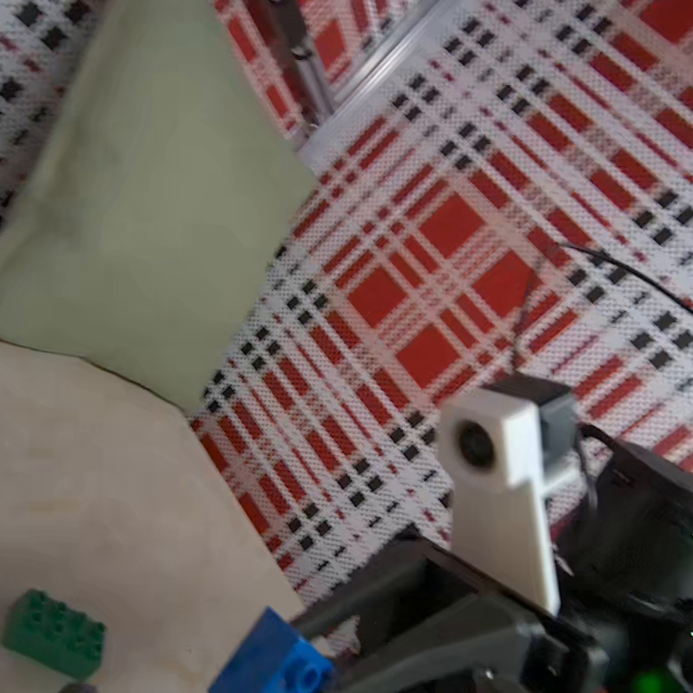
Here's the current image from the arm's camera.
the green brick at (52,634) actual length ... 6.5cm
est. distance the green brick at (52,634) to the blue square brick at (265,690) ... 24.0cm
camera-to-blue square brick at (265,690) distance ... 15.6cm
